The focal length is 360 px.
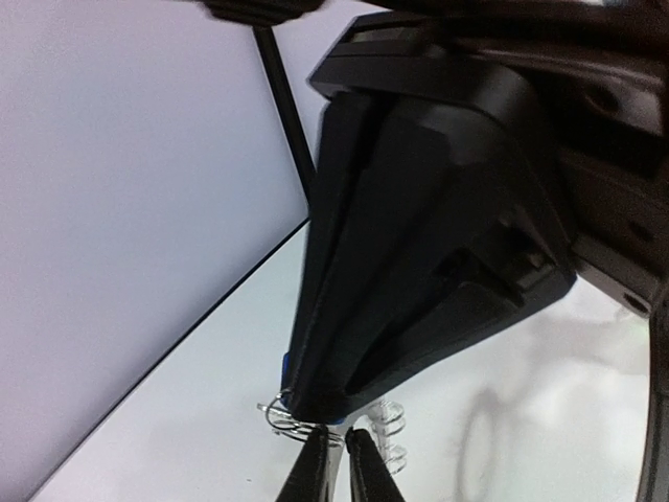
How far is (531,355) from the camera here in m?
0.399

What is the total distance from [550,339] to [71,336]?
0.705 metres

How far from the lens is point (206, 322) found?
0.628 meters

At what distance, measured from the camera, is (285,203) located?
0.809 metres

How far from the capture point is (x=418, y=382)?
0.422 m

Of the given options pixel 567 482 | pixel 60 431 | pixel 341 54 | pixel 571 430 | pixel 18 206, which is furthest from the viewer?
pixel 60 431

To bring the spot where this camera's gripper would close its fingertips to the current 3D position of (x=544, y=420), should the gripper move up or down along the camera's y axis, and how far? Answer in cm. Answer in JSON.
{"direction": "down", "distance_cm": 13.6}

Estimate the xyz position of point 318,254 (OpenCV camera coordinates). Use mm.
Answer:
(-2, 0, 74)

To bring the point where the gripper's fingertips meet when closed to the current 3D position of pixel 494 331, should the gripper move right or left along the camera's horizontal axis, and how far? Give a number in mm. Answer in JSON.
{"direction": "right", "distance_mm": 42}

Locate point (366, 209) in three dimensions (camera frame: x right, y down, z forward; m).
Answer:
(0.007, -0.007, 0.061)

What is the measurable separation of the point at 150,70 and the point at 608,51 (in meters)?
0.636

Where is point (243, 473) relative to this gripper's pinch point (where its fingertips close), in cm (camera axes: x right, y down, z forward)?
(-10.4, 21.3, 27.8)

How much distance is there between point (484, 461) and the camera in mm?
312

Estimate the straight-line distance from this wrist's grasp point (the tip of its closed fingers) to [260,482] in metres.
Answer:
0.350

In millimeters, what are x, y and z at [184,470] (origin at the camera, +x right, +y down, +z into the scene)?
(-186, 284, 385)

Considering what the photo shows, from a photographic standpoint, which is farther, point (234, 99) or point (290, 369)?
point (234, 99)

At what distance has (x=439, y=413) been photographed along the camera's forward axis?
37.8cm

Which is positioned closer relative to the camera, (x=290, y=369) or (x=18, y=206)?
(x=290, y=369)

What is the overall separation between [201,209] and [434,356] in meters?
0.613

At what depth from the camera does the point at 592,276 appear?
2.72 inches

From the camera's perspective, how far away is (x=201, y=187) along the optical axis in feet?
2.058

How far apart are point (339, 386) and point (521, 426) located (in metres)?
0.362

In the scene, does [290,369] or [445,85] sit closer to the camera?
[445,85]

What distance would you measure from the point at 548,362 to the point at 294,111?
67.3 centimetres

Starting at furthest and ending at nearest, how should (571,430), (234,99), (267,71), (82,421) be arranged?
(267,71) → (234,99) → (82,421) → (571,430)

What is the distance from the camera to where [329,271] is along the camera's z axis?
0.071 meters

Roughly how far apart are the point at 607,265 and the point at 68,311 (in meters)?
0.613
